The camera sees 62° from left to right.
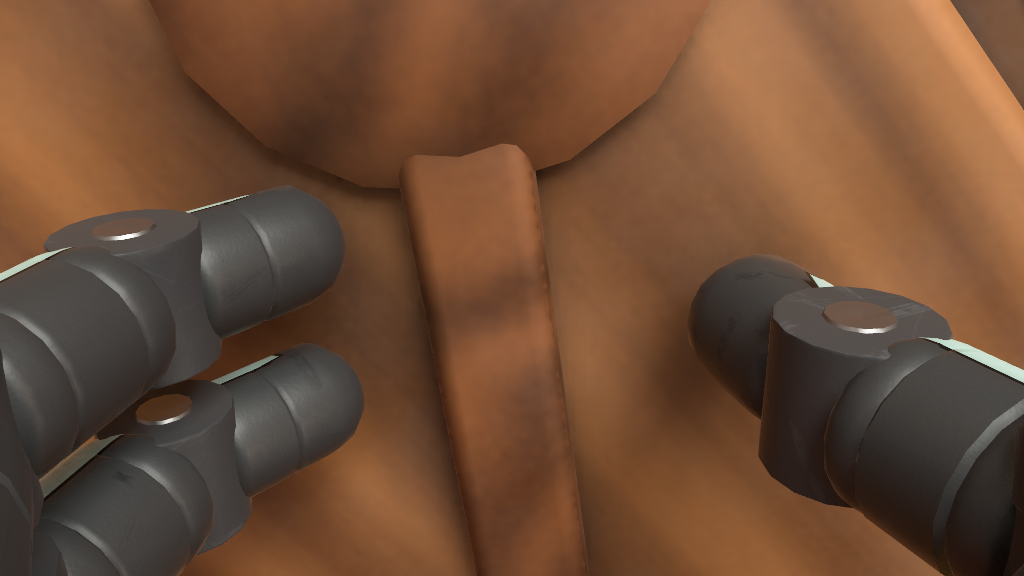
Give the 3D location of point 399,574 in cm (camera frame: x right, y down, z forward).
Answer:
(-2.6, 6.6, 19.7)

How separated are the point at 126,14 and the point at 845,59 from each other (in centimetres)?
12.7

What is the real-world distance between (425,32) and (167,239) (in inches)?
2.04

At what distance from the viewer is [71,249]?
116 mm

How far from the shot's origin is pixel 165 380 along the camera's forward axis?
12.5 cm

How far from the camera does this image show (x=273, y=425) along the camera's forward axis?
14.2cm

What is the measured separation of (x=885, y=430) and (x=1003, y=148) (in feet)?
0.256

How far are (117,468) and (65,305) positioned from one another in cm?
2.9

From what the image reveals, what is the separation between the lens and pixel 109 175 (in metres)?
0.163

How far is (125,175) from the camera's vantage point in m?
0.163

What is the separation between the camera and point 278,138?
152 millimetres

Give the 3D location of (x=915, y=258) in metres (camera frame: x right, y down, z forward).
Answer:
(0.077, -0.006, 0.164)

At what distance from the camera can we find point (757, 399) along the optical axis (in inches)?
5.18

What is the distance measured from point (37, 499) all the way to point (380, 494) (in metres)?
0.096

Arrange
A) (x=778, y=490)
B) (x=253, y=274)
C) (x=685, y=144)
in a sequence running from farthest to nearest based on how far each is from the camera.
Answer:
(x=778, y=490)
(x=685, y=144)
(x=253, y=274)

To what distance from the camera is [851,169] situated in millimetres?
157

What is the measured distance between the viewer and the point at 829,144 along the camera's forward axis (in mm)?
156

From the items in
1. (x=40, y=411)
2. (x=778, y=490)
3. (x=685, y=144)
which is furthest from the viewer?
(x=778, y=490)

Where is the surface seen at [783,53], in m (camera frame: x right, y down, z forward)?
(0.047, -0.041, 0.150)

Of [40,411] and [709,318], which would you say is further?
[709,318]

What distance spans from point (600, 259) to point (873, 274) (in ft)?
0.173

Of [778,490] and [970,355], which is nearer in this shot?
[970,355]

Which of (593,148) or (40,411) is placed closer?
(40,411)
